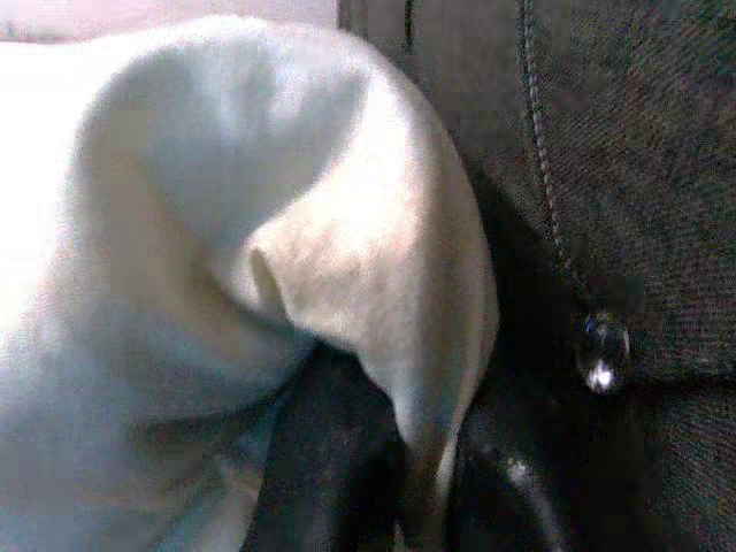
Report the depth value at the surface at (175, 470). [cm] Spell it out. Eight centimetres.
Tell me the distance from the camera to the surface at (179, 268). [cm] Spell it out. Six centimetres.
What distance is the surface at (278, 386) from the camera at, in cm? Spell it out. Seven centimetres.
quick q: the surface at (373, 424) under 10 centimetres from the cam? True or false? True.
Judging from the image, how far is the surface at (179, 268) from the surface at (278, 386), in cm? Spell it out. Two centimetres.
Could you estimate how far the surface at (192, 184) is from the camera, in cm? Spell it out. Six centimetres.
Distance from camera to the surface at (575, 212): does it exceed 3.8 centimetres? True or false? True.
